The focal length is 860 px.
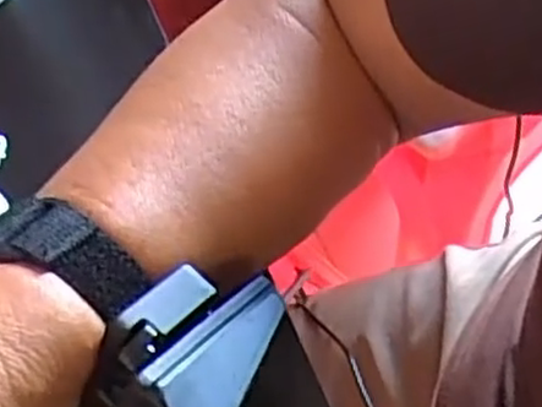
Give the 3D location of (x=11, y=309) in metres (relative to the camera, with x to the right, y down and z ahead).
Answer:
(-0.069, 0.028, 0.230)

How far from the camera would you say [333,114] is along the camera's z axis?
306 mm

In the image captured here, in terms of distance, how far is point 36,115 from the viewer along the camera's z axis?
0.449 metres

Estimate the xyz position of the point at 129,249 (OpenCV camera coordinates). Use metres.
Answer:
(-0.042, 0.013, 0.257)

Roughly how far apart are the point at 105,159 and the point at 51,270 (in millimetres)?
47

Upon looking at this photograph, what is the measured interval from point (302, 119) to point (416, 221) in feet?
1.546

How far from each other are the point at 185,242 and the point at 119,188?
1.04 inches

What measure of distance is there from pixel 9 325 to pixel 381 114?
162mm

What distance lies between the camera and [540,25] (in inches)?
10.63

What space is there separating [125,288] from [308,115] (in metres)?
0.092

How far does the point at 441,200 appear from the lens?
2.442 feet

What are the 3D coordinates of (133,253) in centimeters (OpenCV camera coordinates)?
(-4.1, 1.4, 25.7)

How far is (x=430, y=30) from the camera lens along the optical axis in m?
0.295

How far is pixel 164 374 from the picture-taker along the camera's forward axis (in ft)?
0.754

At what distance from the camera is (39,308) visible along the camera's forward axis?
0.767 ft

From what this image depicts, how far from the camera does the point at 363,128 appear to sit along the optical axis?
31.8cm

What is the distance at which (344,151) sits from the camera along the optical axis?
1.033 ft
